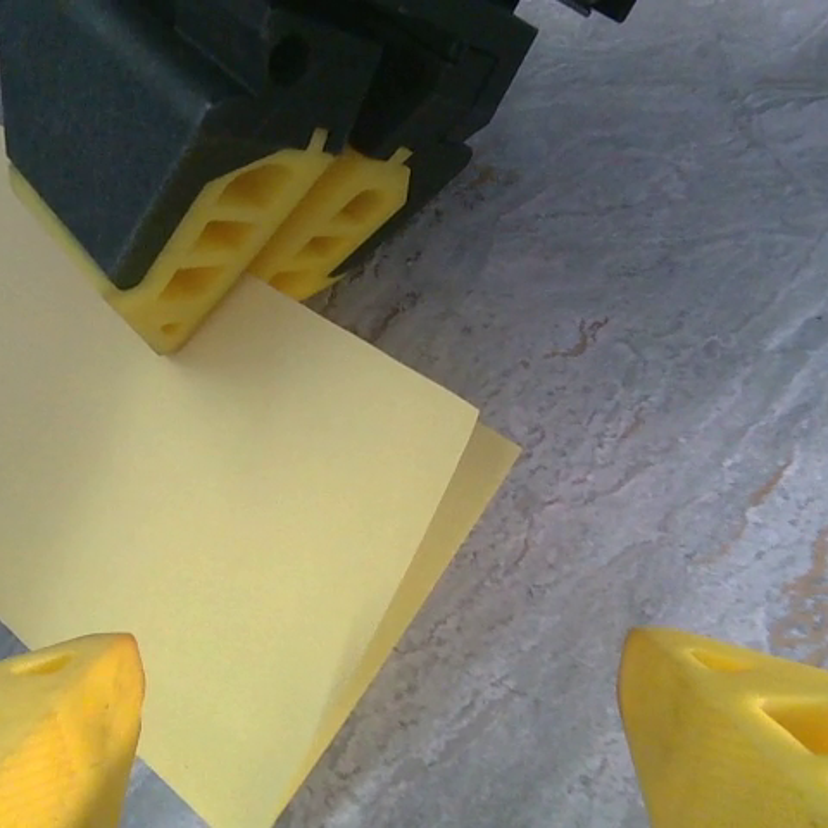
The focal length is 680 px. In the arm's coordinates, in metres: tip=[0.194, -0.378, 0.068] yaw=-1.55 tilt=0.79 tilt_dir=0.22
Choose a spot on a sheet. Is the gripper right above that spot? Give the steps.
Sheet: at (152, 501)
Spot straight below the gripper: (423, 660)
Gap right in the picture ≈ -0.053 m
Gap up in the picture ≈ 0.031 m
Picture right, in the arm's axes = (cos(yaw), sin(yaw)) = (cos(-1.55), sin(-1.55)) = (0.021, -1.000)
Picture up, in the arm's axes = (-sin(yaw), cos(yaw)) = (1.000, 0.021)
Move = gap right × picture right + gap up × picture up = -0.053 × (0.021, -1.000) + 0.031 × (1.000, 0.021) = (0.030, 0.054) m
New position = tip + move = (0.194, -0.378) + (0.030, 0.054) = (0.224, -0.324) m
Length of the move = √(0.030² + 0.054²) = 0.062 m
Lined up (within 0.02 m)? 0.062 ≥ 0.02, so no
